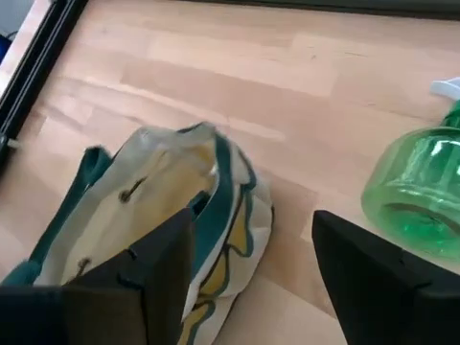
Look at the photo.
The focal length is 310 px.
[request] Along the gripper's forward direction, how far do the fingertips have left to the translucent green plastic spray bottle at <444, 196>?
[a] 0.075 m
[b] 0.116 m
[reply] [a]
[request] Sideways move to line up with the translucent green plastic spray bottle at <444, 196>, please.
[a] right by 0.121 m
[b] left by 0.121 m
[reply] [a]
